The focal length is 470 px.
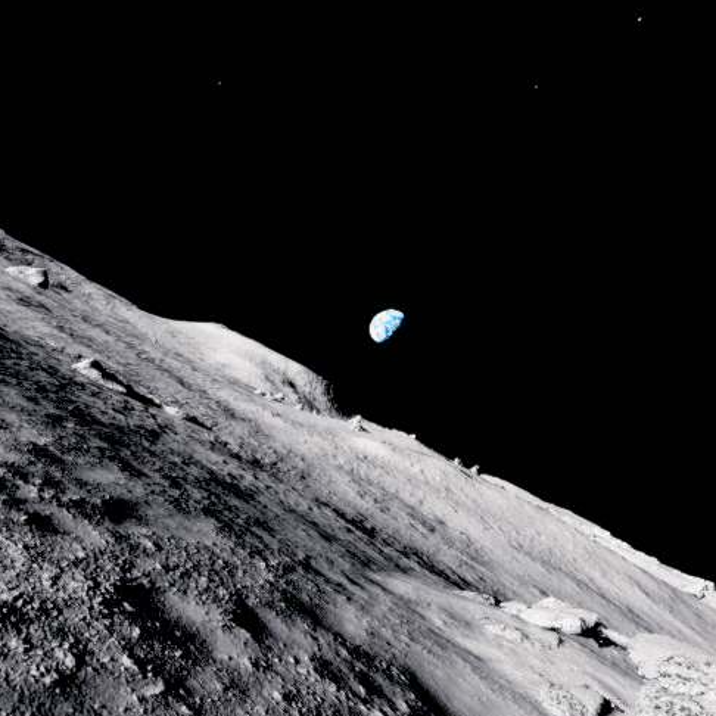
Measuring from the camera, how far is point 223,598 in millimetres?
4432

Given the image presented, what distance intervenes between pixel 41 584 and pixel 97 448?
6335 mm

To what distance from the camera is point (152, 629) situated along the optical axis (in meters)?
3.32

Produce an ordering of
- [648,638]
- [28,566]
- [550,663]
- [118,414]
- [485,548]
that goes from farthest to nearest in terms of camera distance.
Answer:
1. [485,548]
2. [118,414]
3. [648,638]
4. [550,663]
5. [28,566]

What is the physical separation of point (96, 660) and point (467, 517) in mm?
61049

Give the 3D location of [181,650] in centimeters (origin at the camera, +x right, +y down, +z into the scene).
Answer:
(-119, 203, 323)

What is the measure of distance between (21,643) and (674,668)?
26.5 feet

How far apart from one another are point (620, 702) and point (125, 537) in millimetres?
6986

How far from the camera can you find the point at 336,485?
44.1m

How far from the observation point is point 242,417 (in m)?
61.8

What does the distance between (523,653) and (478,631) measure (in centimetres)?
82

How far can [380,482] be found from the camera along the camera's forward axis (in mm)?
59589

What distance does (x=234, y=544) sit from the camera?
6.58 meters

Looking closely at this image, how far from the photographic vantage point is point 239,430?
47.9 meters

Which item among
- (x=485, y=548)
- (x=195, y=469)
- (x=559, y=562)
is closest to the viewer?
(x=195, y=469)

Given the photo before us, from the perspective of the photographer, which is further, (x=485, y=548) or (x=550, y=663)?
(x=485, y=548)

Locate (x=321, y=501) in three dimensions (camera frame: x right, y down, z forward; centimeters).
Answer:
(-227, 972, 3108)

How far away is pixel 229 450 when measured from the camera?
33312mm

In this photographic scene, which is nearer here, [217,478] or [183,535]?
[183,535]

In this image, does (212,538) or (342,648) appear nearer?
(342,648)

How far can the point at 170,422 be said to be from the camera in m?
30.7

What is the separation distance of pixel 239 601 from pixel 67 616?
5.97 feet

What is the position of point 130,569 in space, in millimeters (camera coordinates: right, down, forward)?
(-1954, 1861, 4171)
